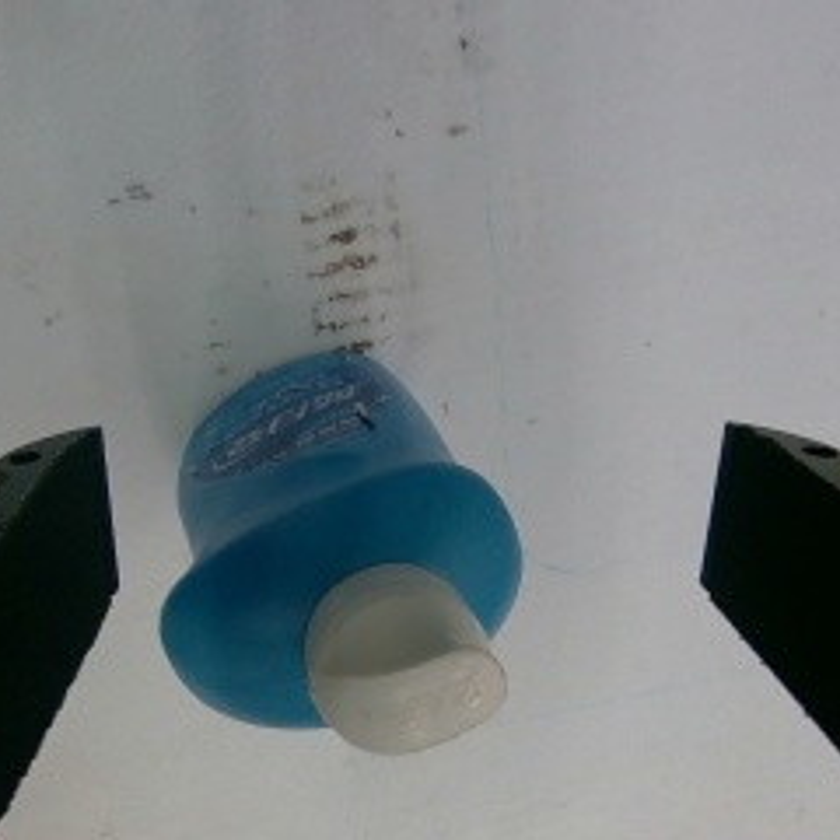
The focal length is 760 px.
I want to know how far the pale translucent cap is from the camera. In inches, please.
5.2
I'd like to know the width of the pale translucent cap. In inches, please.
1.3
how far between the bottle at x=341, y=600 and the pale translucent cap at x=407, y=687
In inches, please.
0.8
